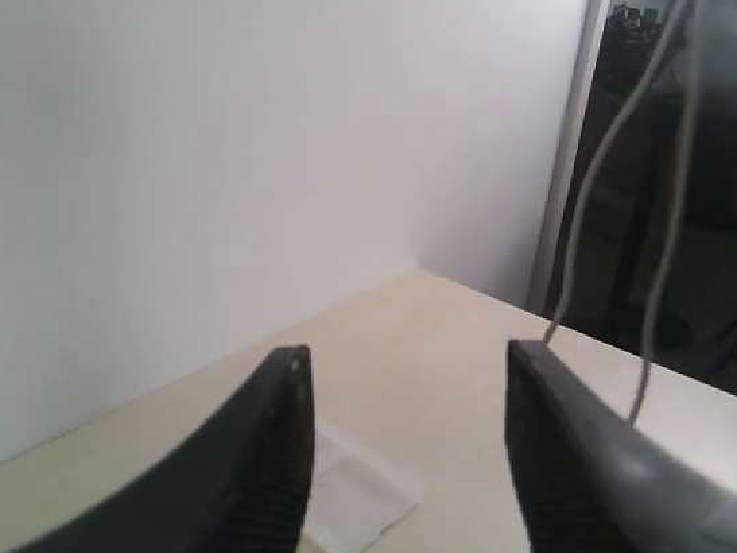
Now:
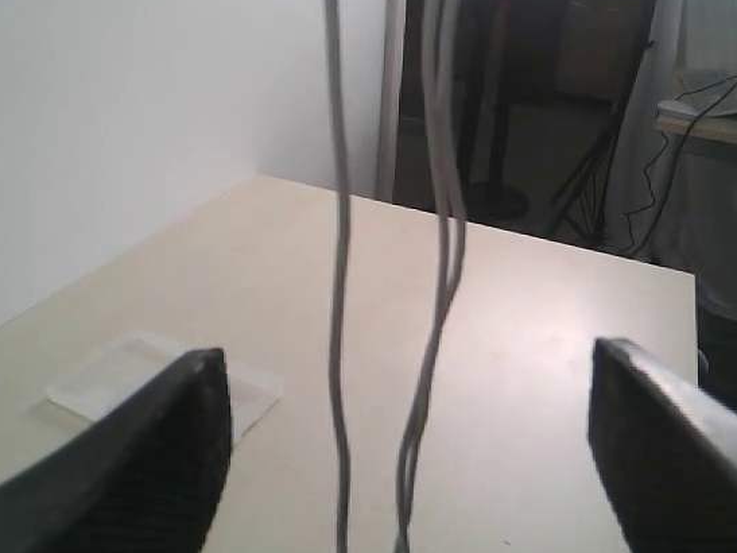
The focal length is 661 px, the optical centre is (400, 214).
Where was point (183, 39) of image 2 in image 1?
[376, 143]
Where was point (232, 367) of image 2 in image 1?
[375, 461]
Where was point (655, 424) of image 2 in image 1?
on the gripper
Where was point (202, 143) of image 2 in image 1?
[375, 236]
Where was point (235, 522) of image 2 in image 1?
out of view
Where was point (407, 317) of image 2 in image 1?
hidden
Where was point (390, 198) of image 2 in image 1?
[540, 311]
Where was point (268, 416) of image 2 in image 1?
[404, 520]
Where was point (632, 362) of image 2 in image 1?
on the gripper
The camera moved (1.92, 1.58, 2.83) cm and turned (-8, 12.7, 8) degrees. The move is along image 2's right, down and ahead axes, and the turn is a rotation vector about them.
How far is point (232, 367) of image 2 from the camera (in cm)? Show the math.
In image 1: (375, 461)
Lens distortion: small
Without the rotation = (375, 461) rotated by (8, -12.7, -8) degrees = (257, 377)
Parallax in x = 257 − 232 = 25 px
Pixels from centre = 257 − 400 = -143 px
Depth = (focal length × move right − pixels from centre × move ahead) / parallax = (661 × 1.92 − (-143) × 2.83) / 25 = (1269.12 − (-404.69)) / 25 = 1673.81 / 25 = 67.0 cm
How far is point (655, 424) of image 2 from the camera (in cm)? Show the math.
In image 1: it moves with the camera, so can't triangulate
Estimated depth ≈ 9.2 cm
